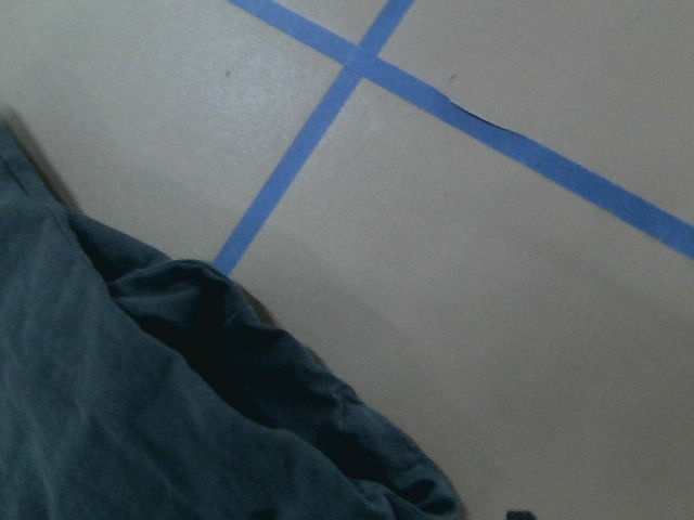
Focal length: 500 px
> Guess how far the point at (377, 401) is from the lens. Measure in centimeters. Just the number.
18.8
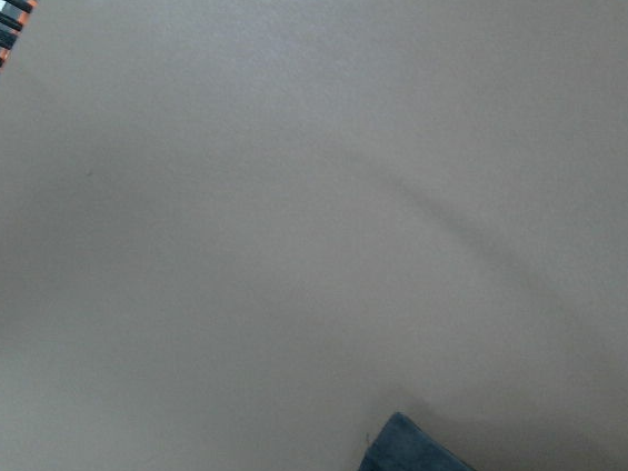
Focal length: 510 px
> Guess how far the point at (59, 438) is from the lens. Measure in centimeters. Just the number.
28.3
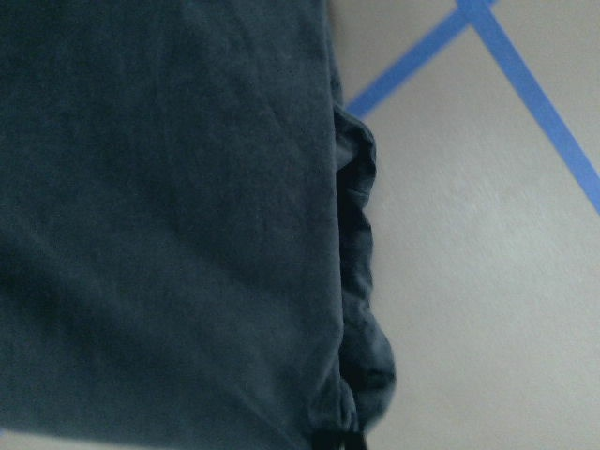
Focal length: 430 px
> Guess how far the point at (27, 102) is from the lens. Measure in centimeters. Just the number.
18.1
